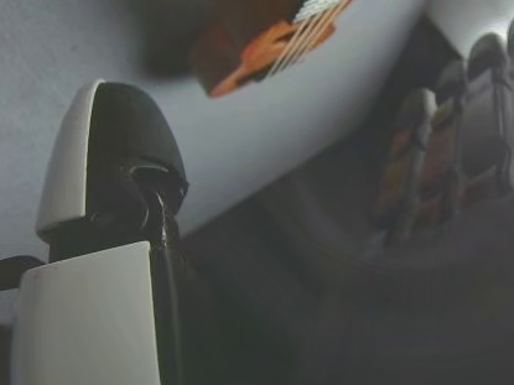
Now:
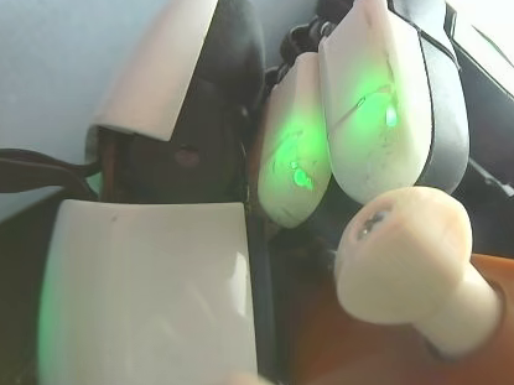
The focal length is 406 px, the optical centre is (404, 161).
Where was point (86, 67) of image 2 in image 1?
[211, 130]
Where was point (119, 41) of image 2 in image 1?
[239, 106]
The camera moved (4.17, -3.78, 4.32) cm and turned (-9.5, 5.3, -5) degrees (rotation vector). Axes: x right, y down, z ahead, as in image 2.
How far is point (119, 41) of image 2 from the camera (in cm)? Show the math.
Match in image 1: (239, 106)
Lens distortion: small
With the camera's turn undone = (239, 106) rotated by (9.5, -5.3, 5) degrees = (194, 14)
Shift in x = 194 - 119 = 75 px
Pixels from centre = 194 - 404 = -210 px
Depth = (focal length × move right - pixels from centre × move ahead) / shift = (406 × 4.17 - (-210) × 4.32) / 75 = (1693.02 - (-907.2)) / 75 = 2600.22 / 75 = 34.7 cm
